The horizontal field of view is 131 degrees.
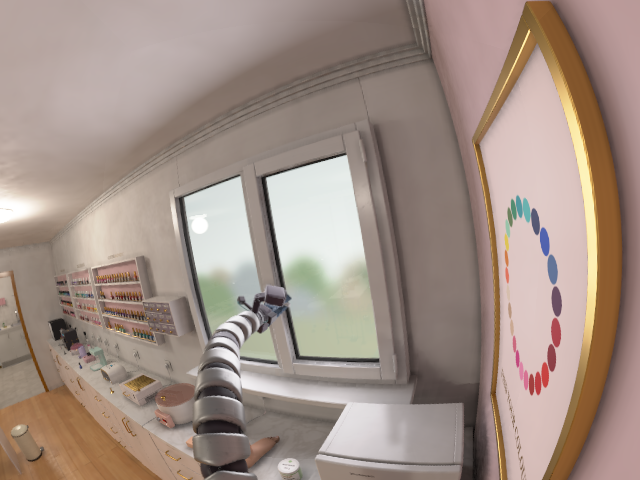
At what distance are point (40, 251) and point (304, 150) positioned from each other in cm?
513.9

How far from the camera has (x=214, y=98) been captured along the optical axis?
1.041 m

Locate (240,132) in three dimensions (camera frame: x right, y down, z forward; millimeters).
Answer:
(-382, -517, 1239)

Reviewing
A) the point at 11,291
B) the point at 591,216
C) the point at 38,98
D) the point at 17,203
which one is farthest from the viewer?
the point at 11,291

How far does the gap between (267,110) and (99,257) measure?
2.260 m

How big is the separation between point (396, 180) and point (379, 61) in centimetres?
48.1

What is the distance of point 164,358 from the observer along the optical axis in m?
1.793

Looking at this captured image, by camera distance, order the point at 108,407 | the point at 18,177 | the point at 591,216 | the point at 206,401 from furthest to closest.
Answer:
the point at 108,407 > the point at 18,177 > the point at 206,401 > the point at 591,216

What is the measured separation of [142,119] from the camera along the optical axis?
3.310 ft

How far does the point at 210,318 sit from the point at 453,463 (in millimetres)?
1375

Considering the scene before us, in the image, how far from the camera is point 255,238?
3.762 feet

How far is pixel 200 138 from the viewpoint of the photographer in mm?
1341

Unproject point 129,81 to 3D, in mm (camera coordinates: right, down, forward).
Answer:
(-669, -557, 709)

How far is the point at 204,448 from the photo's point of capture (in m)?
0.354

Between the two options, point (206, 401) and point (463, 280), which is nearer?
point (206, 401)

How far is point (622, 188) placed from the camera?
9.0 centimetres

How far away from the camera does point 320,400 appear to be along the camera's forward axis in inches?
38.51

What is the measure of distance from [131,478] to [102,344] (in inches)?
65.22

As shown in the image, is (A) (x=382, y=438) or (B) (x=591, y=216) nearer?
(B) (x=591, y=216)

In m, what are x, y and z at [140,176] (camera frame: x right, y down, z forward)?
(-1.243, -0.440, 1.626)

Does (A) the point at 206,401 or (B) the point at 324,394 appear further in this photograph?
(B) the point at 324,394

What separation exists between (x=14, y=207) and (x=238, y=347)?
2.407m

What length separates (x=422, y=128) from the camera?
0.913 metres
